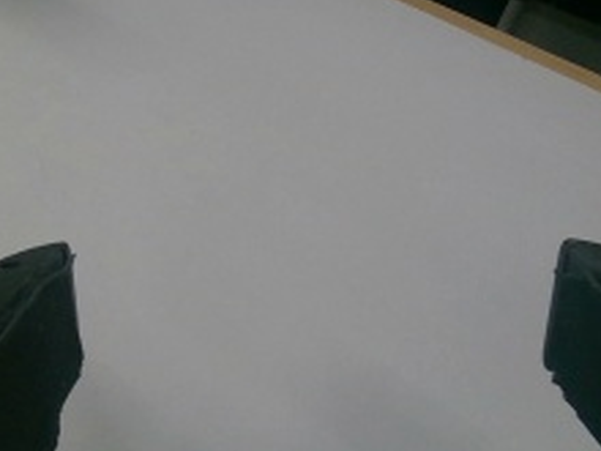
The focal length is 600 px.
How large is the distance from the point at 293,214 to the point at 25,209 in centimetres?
9.1

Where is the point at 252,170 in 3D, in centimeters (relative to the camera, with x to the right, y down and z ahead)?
(-1.9, -2.1, 23.1)

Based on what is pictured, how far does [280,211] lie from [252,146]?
0.041 metres

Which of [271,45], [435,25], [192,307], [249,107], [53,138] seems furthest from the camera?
[435,25]

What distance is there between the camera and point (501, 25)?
1631mm

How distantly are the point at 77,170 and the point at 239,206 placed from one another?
2.28 inches

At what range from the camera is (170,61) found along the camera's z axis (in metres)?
0.280

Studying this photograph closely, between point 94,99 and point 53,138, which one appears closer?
point 53,138

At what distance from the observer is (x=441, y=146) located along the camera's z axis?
0.284 metres

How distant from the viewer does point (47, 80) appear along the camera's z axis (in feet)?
0.792

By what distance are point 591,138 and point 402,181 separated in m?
0.142

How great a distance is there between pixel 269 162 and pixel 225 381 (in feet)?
0.345

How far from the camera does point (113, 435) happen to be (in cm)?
13.6

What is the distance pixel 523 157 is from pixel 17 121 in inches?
8.97

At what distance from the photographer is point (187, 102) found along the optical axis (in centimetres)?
25.6

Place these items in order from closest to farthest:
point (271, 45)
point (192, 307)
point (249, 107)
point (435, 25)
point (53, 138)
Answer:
1. point (192, 307)
2. point (53, 138)
3. point (249, 107)
4. point (271, 45)
5. point (435, 25)

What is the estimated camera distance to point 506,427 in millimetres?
170

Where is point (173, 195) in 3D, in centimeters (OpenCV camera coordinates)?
(-4.5, -1.1, 20.7)

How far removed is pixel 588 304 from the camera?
89mm

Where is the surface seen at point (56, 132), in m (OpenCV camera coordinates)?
(-0.092, -0.035, 0.217)

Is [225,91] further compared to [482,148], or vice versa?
[482,148]

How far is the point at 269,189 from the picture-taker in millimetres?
224

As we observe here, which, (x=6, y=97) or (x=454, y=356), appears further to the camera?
(x=6, y=97)
